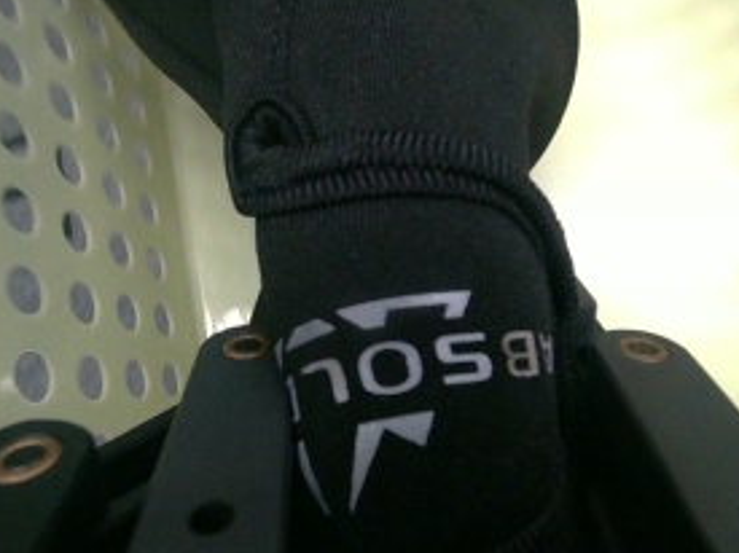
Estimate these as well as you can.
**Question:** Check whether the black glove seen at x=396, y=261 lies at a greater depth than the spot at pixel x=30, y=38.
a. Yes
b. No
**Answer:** b. No

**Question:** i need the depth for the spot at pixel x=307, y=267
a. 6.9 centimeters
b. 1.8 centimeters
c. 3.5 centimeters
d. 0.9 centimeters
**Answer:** a. 6.9 centimeters

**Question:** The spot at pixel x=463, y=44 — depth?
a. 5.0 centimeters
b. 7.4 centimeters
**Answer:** b. 7.4 centimeters

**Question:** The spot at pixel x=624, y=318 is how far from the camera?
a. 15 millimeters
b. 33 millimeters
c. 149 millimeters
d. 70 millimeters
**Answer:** c. 149 millimeters

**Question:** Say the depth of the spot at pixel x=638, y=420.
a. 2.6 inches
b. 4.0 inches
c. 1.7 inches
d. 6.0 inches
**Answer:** a. 2.6 inches

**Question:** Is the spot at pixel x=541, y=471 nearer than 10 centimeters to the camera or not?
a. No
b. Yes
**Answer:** b. Yes

